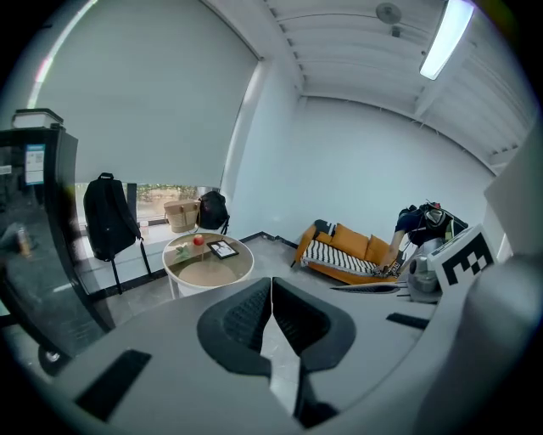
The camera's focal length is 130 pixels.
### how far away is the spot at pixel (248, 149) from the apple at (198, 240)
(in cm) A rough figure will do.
Around 113 cm, point to point.

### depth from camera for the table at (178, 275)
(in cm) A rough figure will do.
Roughly 57 cm.

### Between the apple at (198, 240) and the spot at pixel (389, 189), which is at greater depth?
The spot at pixel (389, 189) is the more distant one.

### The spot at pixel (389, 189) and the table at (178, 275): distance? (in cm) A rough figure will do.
roughly 265 cm

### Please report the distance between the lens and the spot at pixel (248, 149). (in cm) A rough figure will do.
Its depth is about 139 cm.

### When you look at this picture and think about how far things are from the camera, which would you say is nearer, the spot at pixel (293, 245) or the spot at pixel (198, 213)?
Closer: the spot at pixel (198, 213)

